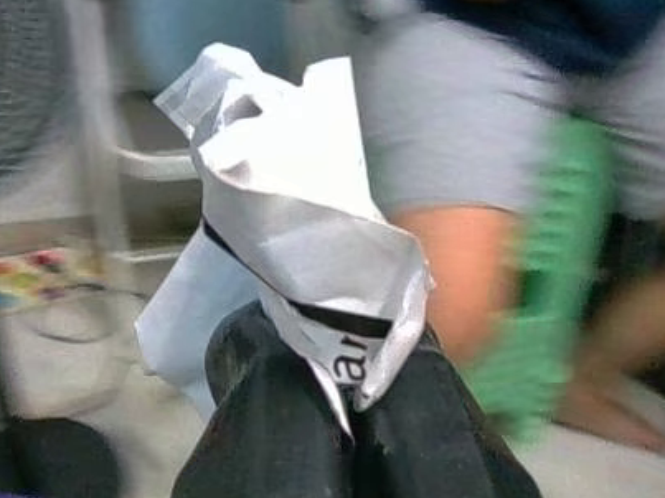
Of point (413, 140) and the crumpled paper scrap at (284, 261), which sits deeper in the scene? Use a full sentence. Seen from the camera, of point (413, 140) and the crumpled paper scrap at (284, 261) the further one is point (413, 140).
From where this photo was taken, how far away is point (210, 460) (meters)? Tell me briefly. Measured from the camera, point (210, 460) is 0.061 meters away.
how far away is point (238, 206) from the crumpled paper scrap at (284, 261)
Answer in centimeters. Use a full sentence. In the real scene, the crumpled paper scrap at (284, 261) and point (238, 206) are separated by 0.7 centimeters, point to point.
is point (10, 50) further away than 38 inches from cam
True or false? false
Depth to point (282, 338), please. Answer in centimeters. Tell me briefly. The z-distance from the camera to point (282, 338) is 7.1 centimeters.
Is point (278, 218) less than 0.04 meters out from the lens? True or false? false
